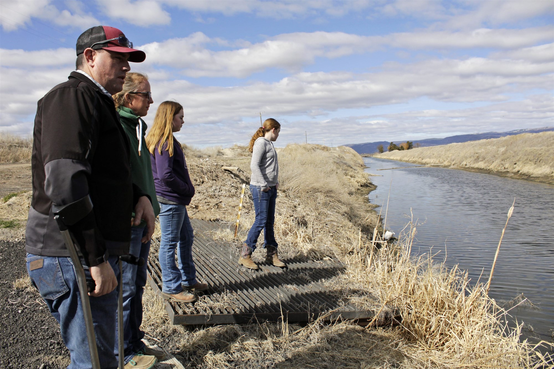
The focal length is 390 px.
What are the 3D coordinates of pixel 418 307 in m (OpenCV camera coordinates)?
(1.64, 1.43, 4.49)

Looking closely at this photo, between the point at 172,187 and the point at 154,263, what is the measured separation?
6.99 ft

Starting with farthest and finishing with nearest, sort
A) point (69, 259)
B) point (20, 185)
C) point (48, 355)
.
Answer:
point (20, 185) → point (48, 355) → point (69, 259)

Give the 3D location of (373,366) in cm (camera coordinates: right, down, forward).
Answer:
(86, 164, 346)

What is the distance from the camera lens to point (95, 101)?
172 cm

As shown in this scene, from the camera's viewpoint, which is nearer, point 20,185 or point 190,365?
point 190,365

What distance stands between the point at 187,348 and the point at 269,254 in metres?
2.13

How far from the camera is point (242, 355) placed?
3.37m

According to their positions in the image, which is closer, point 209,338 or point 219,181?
point 209,338

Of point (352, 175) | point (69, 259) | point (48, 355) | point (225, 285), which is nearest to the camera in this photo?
point (69, 259)

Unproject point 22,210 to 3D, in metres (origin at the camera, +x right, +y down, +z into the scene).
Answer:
(-5.09, 0.52, 7.70)

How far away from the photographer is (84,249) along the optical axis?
5.39ft

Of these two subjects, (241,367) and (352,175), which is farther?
(352,175)

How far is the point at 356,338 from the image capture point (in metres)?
4.04

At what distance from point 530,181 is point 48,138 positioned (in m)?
28.2

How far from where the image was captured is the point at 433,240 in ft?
34.3

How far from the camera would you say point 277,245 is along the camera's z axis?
5633 millimetres

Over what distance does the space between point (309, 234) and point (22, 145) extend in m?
16.1

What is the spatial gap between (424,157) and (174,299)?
62.6 m

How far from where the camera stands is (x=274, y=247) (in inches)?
208

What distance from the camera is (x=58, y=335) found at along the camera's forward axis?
3.44 m

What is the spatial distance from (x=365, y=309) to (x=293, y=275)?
3.87ft

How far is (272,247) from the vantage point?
17.3 ft
